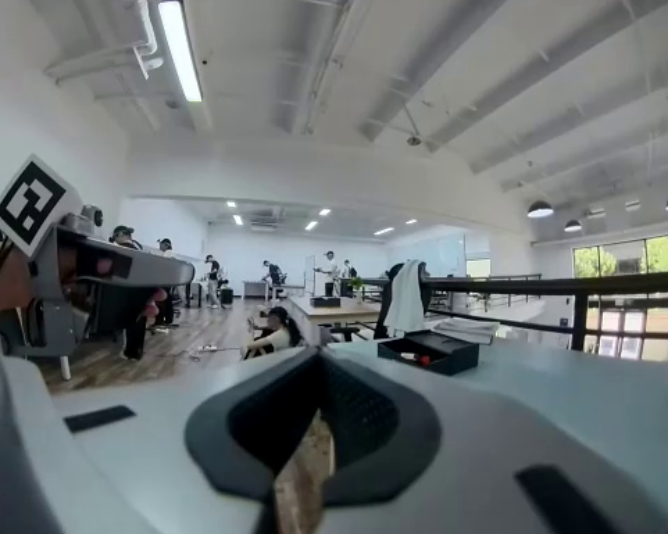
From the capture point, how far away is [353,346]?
0.899 m

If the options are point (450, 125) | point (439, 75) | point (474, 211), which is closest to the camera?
point (439, 75)

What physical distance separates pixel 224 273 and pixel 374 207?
428.3 cm

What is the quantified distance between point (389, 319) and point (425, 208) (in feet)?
10.865

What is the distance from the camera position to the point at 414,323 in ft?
4.267

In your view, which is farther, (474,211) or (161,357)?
(474,211)

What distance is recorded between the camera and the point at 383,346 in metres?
0.748

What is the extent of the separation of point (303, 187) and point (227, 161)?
133.3 centimetres

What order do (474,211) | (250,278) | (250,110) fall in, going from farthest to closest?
1. (250,278)
2. (474,211)
3. (250,110)

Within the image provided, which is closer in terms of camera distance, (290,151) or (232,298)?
(290,151)

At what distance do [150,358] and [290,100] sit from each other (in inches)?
153.57

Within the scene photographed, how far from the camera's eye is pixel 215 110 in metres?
2.383

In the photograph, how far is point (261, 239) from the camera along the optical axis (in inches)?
219.76

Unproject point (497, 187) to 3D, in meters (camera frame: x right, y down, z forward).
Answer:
(4.660, -2.142, 4.854)

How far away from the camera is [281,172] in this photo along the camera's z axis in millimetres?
3169

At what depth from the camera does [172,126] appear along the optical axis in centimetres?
248.4

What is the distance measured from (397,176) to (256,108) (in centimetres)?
284.9

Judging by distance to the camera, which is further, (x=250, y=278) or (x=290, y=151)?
(x=250, y=278)

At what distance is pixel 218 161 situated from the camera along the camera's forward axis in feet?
9.342

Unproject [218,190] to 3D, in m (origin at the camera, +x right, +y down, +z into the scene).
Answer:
(-1.779, -1.163, 2.849)

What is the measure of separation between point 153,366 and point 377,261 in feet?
18.537

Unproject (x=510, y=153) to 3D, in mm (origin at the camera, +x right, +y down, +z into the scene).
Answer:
(3857, -2370, 3411)

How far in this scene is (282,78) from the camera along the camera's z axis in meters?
2.040
